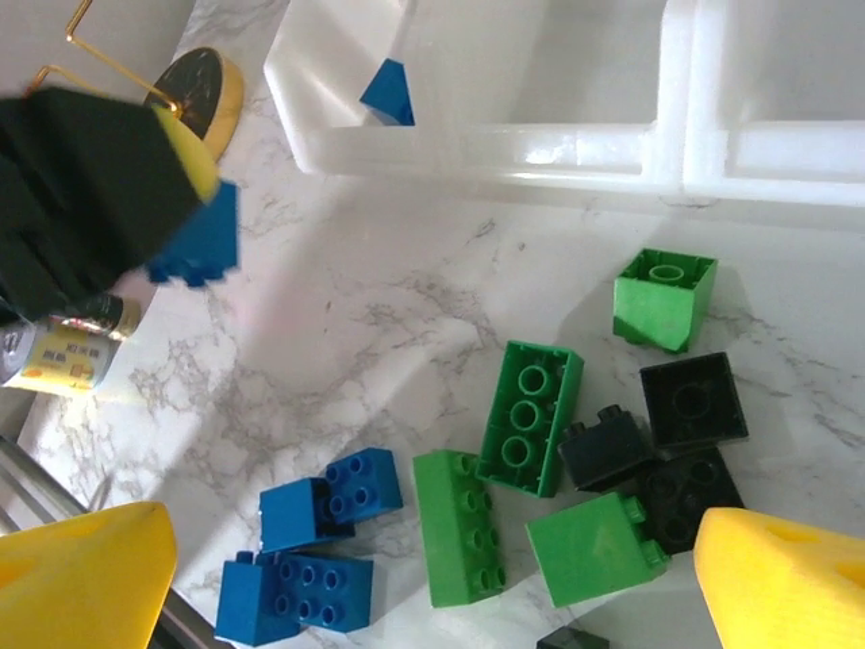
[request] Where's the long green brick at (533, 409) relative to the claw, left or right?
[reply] right
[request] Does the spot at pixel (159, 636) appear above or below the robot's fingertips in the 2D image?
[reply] below
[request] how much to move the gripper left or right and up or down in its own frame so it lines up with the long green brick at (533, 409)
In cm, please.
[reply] right: 4.3cm, down: 6.1cm
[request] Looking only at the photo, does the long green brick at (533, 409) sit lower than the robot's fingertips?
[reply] no
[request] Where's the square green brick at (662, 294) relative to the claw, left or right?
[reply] right
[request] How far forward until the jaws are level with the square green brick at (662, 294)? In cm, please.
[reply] 12.5cm
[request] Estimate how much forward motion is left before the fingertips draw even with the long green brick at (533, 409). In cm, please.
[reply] 13.3cm
